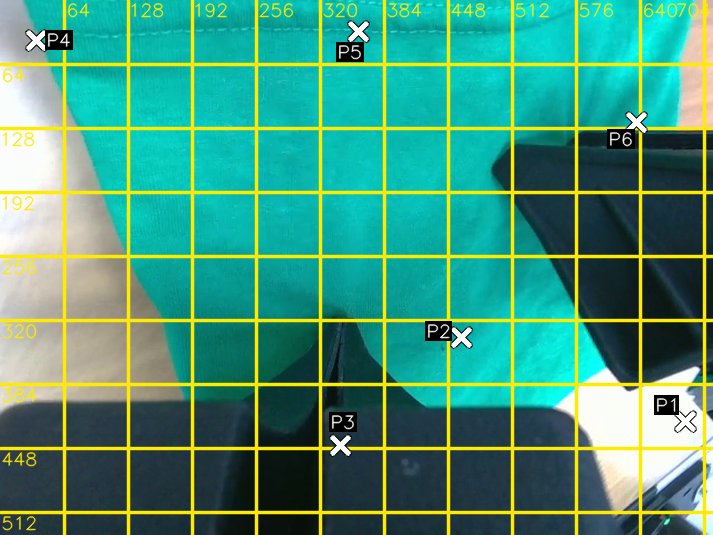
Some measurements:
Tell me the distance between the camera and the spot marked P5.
0.114 m.
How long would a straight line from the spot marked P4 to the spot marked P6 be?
0.208 m.
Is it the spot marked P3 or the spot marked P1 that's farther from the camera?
The spot marked P1.
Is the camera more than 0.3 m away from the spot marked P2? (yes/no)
No.
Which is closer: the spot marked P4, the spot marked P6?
The spot marked P4.
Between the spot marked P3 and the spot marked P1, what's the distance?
0.478 m.
